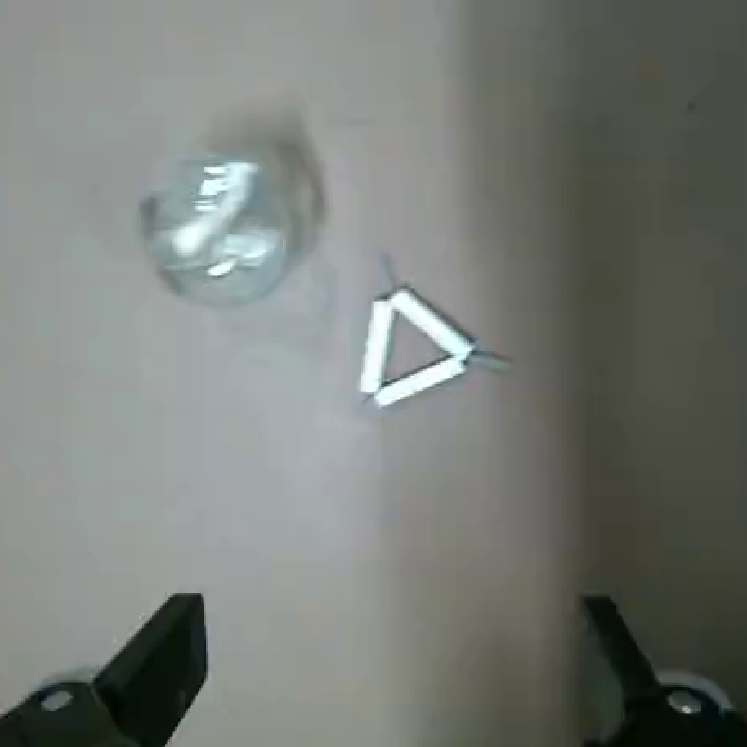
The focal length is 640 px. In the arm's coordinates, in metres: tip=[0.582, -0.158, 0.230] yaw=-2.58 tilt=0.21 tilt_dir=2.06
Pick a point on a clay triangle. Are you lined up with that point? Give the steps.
Clay triangle: pixel (409, 350)
Where the gripper would land: (427, 354)
Error right in the picture ~ -0.011 m
Error up in the picture ~ 0.002 m
Picture right, in the arm's axes = (cos(yaw), sin(yaw)) = (cos(-2.58), sin(-2.58)) = (-0.846, -0.533)
Picture up, in the arm's axes = (-sin(yaw), cos(yaw)) = (0.533, -0.846)
Move = error right * picture right + error up * picture up = -0.011 * (-0.846, -0.533) + 0.002 * (0.533, -0.846) = (0.010, 0.004) m
New position = tip + move = (0.582, -0.158) + (0.010, 0.004) = (0.592, -0.154) m
Distance to move = sqrt(0.010**2 + 0.004**2) = 0.011 m
Lined up (within 0.02 m)? 0.011 < 0.02, so yes
